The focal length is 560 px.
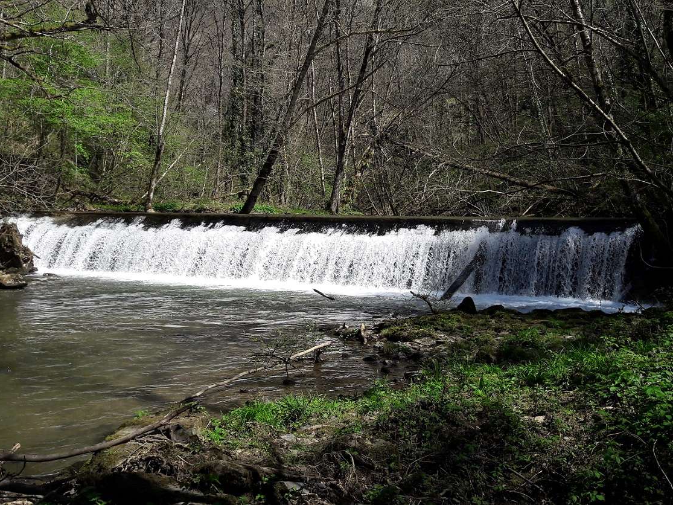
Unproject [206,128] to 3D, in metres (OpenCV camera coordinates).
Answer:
(-6.35, -6.09, 27.84)

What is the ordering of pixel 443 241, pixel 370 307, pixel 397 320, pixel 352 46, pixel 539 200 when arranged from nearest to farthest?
pixel 397 320
pixel 370 307
pixel 443 241
pixel 539 200
pixel 352 46

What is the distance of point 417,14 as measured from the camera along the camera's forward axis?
678 inches

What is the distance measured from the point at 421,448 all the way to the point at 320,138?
73.7 feet

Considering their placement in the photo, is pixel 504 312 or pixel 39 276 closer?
pixel 504 312

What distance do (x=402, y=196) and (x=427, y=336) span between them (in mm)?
13778

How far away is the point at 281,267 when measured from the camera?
14.5 metres

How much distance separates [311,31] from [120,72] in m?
8.05

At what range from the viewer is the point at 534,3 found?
6.51 metres

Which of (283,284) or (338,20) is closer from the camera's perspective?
(283,284)

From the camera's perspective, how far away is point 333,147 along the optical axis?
26354mm

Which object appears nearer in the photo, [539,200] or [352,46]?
[539,200]

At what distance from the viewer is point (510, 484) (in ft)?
9.85

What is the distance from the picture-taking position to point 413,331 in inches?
302

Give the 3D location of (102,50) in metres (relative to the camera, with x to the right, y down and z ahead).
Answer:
(-9.36, -8.11, 22.95)

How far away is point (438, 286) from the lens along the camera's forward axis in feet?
41.9

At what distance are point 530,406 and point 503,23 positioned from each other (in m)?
8.28

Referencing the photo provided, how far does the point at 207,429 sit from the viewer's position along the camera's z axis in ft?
14.1

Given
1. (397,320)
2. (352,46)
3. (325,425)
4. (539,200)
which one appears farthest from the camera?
(352,46)

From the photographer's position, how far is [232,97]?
25.0 meters

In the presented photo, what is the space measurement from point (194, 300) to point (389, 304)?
3998 mm

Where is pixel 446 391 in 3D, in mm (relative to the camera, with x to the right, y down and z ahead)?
(873, 1092, 4394)

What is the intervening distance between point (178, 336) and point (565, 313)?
608 centimetres
